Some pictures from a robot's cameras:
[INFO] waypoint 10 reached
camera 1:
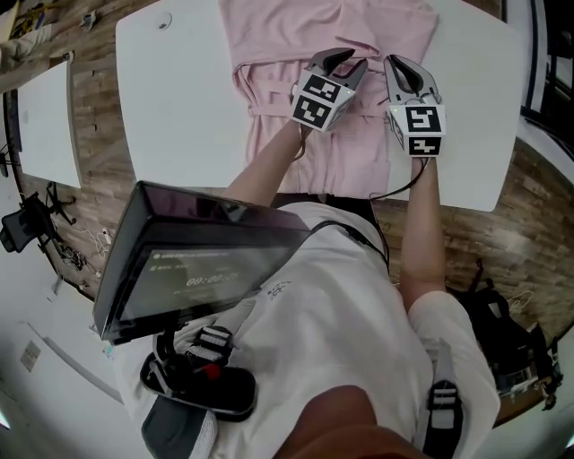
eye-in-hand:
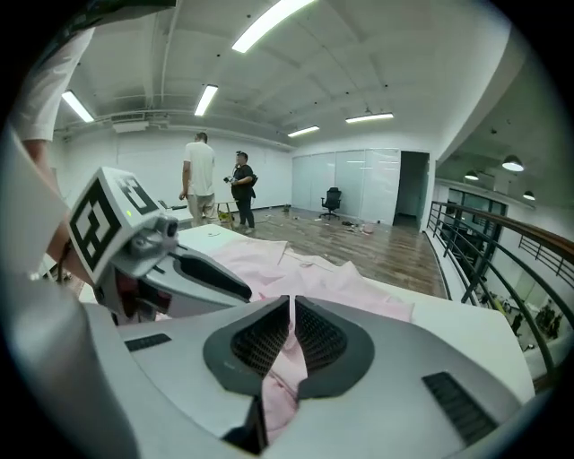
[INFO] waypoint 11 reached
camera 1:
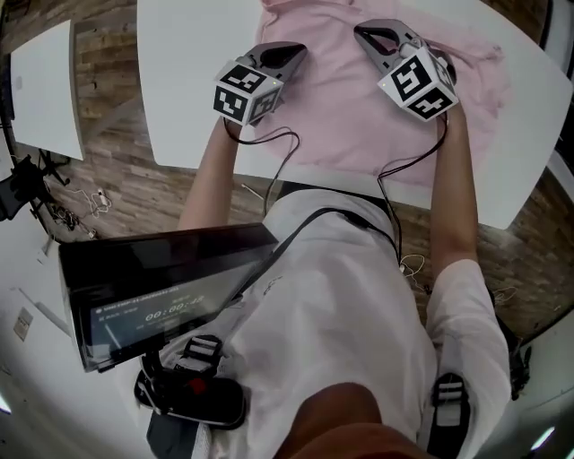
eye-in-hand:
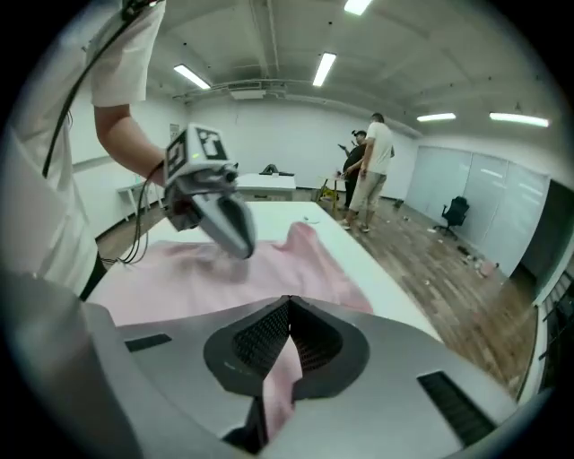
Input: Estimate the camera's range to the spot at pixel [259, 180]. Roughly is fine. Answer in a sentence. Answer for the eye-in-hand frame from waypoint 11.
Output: Measured from the camera, the spot at pixel [259, 180] is 1.3 m away.
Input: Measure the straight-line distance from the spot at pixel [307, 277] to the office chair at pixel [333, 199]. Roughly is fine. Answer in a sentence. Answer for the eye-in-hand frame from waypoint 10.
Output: Measured point to point, the spot at pixel [307, 277] and the office chair at pixel [333, 199] are 4.6 m apart.
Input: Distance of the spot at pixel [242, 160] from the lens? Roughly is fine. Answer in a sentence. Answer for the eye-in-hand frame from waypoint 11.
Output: The spot at pixel [242, 160] lies at roughly 4.1 m from the camera.
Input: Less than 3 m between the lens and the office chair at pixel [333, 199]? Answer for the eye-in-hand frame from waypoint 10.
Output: no
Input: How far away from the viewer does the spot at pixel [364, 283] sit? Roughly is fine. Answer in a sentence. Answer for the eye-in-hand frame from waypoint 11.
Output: The photo places the spot at pixel [364, 283] at a depth of 0.3 m.
